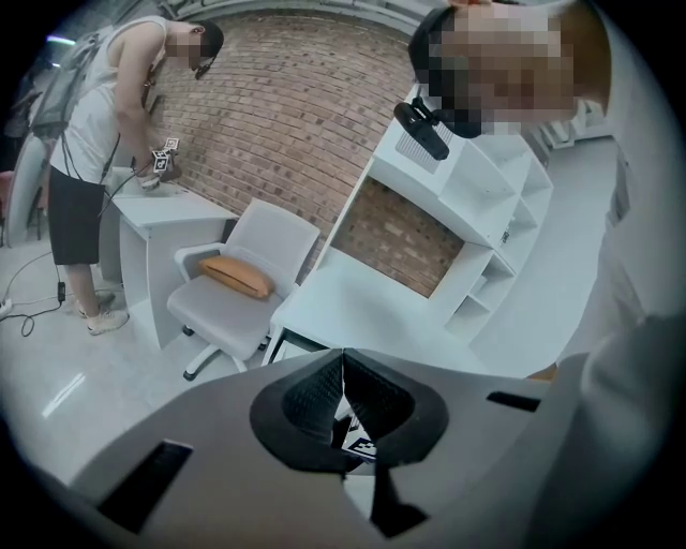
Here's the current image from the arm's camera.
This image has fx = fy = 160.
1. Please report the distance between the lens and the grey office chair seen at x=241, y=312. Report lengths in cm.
64.6cm, roughly.
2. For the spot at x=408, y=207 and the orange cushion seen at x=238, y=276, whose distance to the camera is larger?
The farther one is the spot at x=408, y=207.
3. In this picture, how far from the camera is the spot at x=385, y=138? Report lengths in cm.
Estimated at 47.8cm.
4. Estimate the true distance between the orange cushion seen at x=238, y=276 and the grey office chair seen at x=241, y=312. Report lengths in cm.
17.6cm or so.
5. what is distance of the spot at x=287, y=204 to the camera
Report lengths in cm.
Close to 85.2cm.
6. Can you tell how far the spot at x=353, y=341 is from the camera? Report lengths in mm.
That's 382mm.
